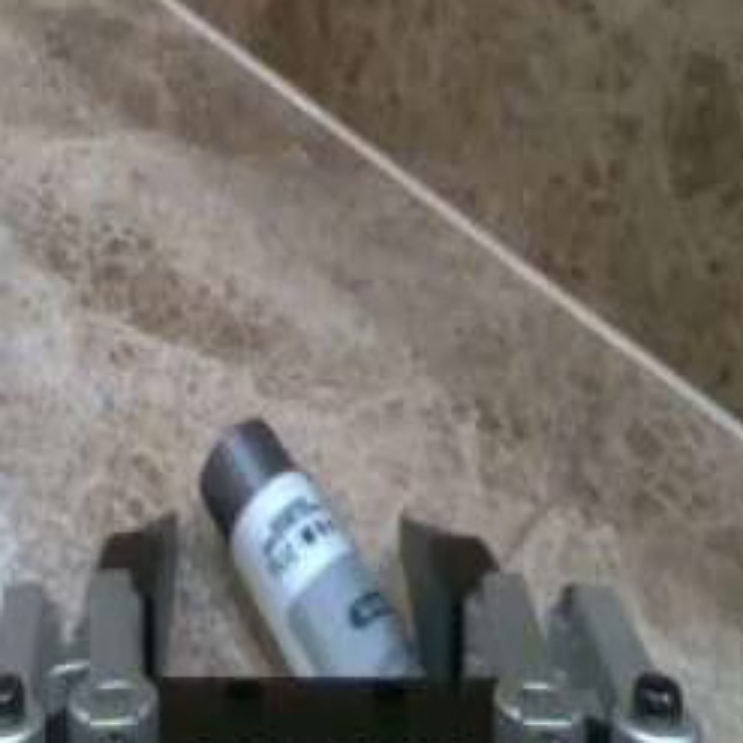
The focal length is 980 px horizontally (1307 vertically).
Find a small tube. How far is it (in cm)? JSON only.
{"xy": [326, 609], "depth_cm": 19.4}
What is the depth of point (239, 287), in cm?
28.3
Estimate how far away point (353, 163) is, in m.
0.320
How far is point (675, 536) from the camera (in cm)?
24.4
